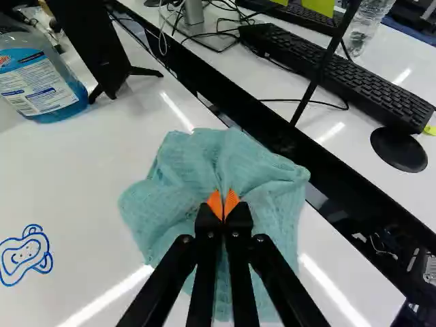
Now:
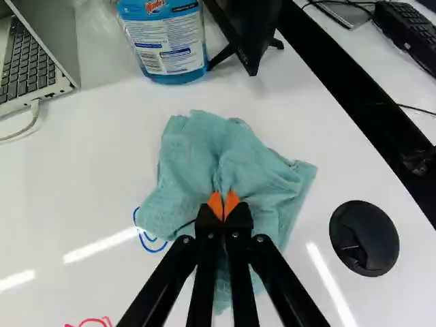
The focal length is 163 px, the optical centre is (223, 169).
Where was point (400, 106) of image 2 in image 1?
[262, 101]
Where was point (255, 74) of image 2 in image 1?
[115, 97]
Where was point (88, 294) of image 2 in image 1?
out of view
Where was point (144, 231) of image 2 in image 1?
[4, 265]
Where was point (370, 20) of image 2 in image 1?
[239, 42]
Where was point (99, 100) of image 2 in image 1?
out of view
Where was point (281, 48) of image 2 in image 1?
[161, 76]
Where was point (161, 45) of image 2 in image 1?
[23, 90]
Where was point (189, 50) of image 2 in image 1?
[53, 89]
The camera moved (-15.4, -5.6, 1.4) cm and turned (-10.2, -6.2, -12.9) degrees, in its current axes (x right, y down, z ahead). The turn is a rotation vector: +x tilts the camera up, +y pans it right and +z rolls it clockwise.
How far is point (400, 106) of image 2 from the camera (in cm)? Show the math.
Same point in image 1: (262, 101)
Lens distortion: too large to triangulate
Depth by eye ≈ 26.0 cm
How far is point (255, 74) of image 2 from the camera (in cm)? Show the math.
Same point in image 1: (115, 97)
Lens distortion: small
Without the rotation = (115, 97) rotated by (10.2, 6.2, 12.9) degrees = (151, 42)
Shift in x = 151 − 255 = -104 px
Pixels from centre = 151 − 223 = -72 px
Depth = (focal length × move right − pixels from centre × move ahead) / shift = (163 × (-15.4) − (-72) × 1.4) / (-104) = (-2510.2 − (-100.8)) / (-104) = -2409.4 / (-104) = 23.2 cm
